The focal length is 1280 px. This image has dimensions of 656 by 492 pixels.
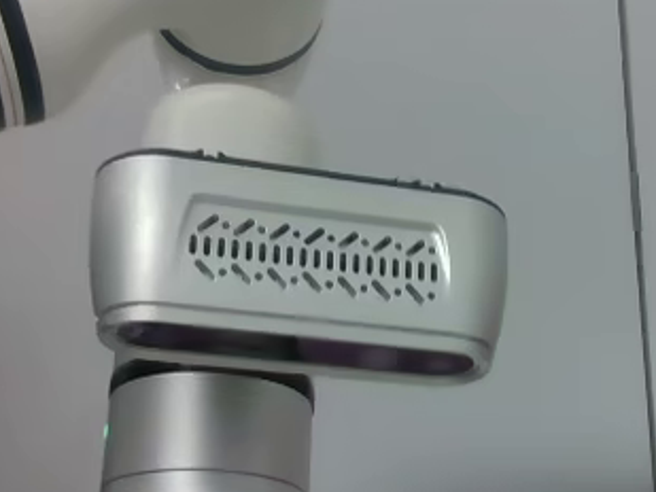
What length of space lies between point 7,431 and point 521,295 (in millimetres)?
296

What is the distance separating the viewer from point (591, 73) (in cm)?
68.3

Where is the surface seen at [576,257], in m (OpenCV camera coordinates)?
(0.139, 0.006, 0.711)

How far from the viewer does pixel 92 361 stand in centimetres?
73.0

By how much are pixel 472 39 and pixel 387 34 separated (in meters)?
0.04

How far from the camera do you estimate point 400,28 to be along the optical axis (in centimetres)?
67.9

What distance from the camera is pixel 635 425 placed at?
0.74m

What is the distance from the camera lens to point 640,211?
704mm

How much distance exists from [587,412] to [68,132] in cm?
32.6

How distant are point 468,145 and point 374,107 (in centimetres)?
5.4

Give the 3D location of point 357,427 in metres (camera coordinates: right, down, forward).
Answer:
(0.017, 0.105, 0.741)

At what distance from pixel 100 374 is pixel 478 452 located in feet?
0.72

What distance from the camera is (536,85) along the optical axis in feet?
2.25

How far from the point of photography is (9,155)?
69.9 centimetres

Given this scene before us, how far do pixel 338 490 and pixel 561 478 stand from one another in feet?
0.43

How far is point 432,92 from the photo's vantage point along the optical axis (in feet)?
2.25

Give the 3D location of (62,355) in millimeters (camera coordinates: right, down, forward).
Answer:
(-144, 61, 729)

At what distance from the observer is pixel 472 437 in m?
0.74
